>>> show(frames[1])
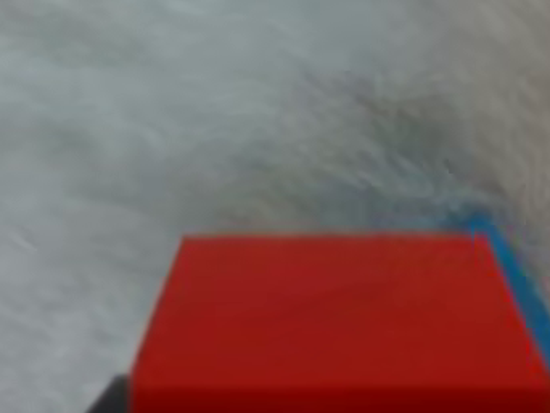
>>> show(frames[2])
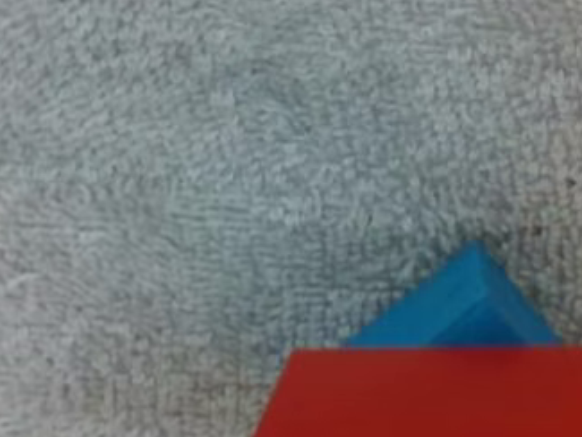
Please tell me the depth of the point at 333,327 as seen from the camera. Approx. 17.0 centimeters.
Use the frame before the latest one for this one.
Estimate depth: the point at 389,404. Approx. 8.9 centimeters.
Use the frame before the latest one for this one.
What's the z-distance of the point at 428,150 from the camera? Approx. 22.0 centimeters.
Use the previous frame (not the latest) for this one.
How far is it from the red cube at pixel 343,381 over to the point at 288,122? Approx. 13.8 centimeters.
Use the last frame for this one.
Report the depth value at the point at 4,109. Approx. 17.7 centimeters.
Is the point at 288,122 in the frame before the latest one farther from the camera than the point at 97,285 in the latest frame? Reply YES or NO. YES.
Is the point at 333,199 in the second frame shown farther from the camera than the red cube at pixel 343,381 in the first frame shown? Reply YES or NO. YES.
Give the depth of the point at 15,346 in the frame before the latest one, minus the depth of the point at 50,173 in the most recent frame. 6.3 centimeters.
